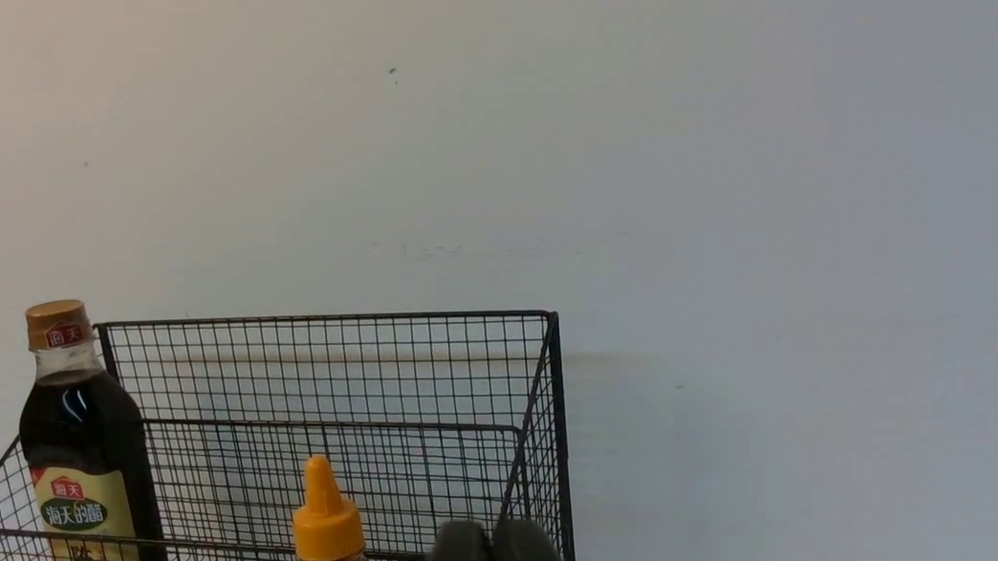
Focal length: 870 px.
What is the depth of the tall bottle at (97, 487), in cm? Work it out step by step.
True size ≈ 6.8 cm
Edge pixels: (36, 500), (151, 476)
Size in pixels = √((151 - 36)² + (500 - 476)²) = 117 px
Depth = focal length · true size / size in pixels = 870 · 6.8 / 117 = 50.6 cm
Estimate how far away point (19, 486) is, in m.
0.821
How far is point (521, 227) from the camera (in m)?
0.589
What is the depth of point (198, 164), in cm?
64.3
